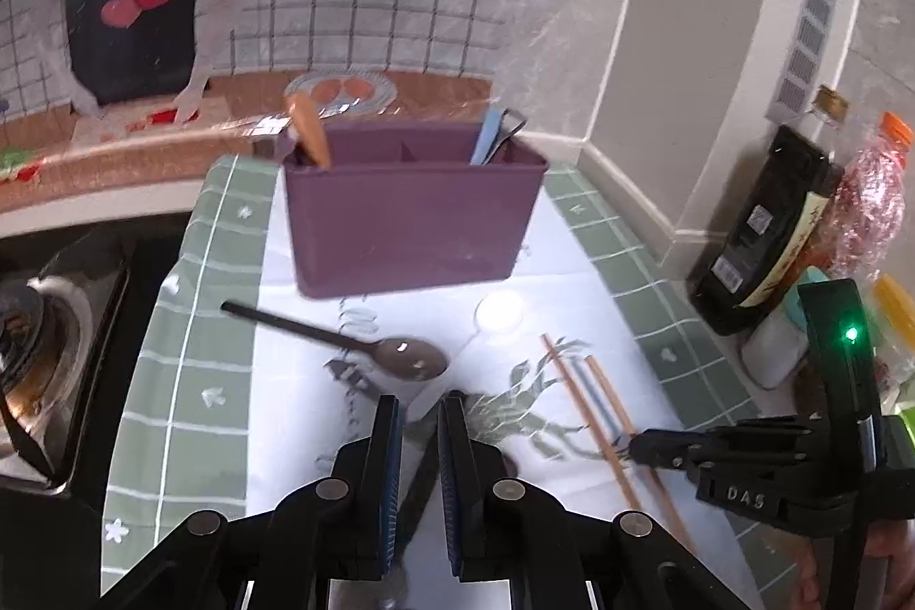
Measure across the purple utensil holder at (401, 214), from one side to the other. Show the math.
Actual size ≈ 13.4 cm
Edges: (410, 122), (427, 287)
Size in pixels = √((427 - 410)² + (287 - 122)²) = 166 px
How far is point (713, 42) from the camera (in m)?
0.260
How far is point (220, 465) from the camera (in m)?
0.204
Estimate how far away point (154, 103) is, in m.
0.351
